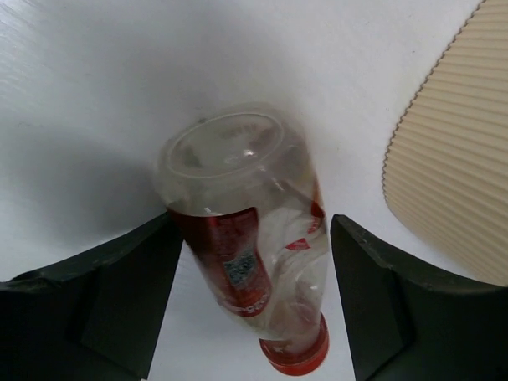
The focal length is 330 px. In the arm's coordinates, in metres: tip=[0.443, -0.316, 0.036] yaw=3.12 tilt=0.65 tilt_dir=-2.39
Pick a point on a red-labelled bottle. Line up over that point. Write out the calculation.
Red-labelled bottle: pixel (251, 188)
Spot straight below the gripper: (254, 219)
Error right in the image ≈ -0.012 m
Error up in the image ≈ 0.029 m
Image right, in the arm's axes = (cos(yaw), sin(yaw)) = (cos(3.12), sin(3.12)) = (-1.000, 0.022)
Image up, in the arm's axes = (-sin(yaw), cos(yaw)) = (-0.022, -1.000)
Move = error right × image right + error up × image up = -0.012 × (-1.000, 0.022) + 0.029 × (-0.022, -1.000) = (0.011, -0.029) m
New position = tip + move = (0.443, -0.316) + (0.011, -0.029) = (0.454, -0.345) m
Distance to move = √(0.011² + (-0.029)²) = 0.031 m
Lined up already (within 0.02 m)? 0.031 ≥ 0.02, so no
